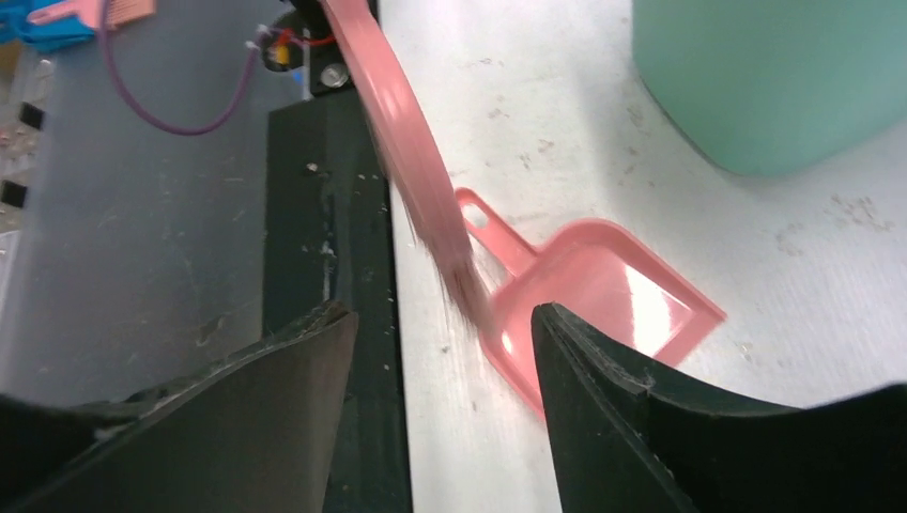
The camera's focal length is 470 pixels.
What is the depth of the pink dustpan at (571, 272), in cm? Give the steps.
Real span ≈ 14.0 cm
Edges: (485, 355), (620, 226)
Span in pixels = √((620 − 485)² + (355 − 226)²) = 187 px
Depth = focal length × real span ÷ span in pixels = 470 × 14.0 ÷ 187 = 35.2 cm
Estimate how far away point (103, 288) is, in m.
0.51
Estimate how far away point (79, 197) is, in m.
0.57
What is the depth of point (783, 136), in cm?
28.4
